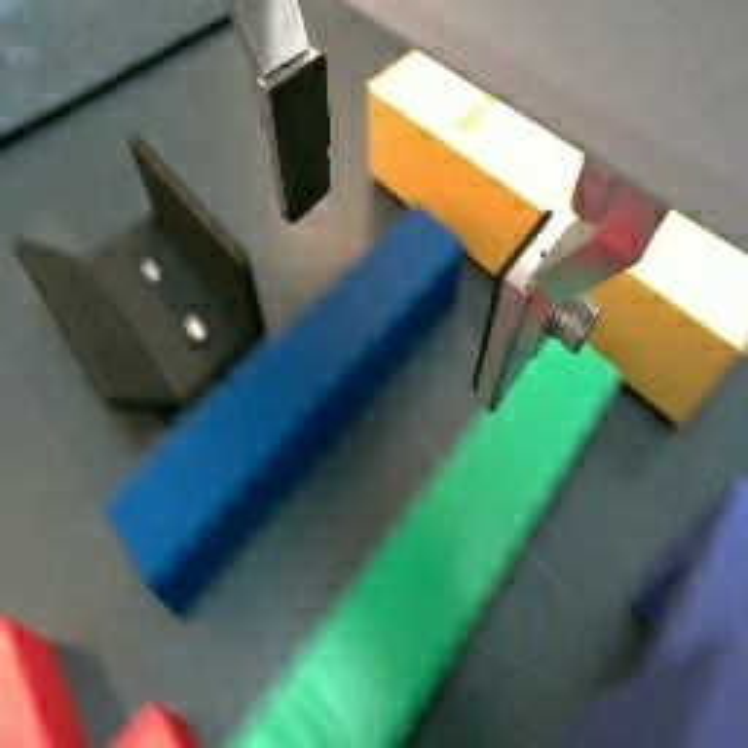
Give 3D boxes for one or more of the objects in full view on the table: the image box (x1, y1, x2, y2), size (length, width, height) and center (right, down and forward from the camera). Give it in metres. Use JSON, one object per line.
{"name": "blue block", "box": [108, 210, 462, 611], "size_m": [0.195, 0.042, 0.037], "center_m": [-0.031, 0.005, 0.234]}
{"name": "black metal bracket", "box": [18, 137, 263, 412], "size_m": [0.118, 0.086, 0.048], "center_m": [-0.134, -0.038, 0.259]}

